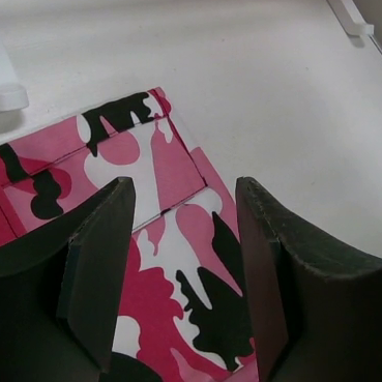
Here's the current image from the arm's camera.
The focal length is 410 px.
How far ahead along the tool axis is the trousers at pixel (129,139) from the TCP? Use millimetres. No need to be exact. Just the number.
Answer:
125
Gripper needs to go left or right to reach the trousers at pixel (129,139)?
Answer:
left
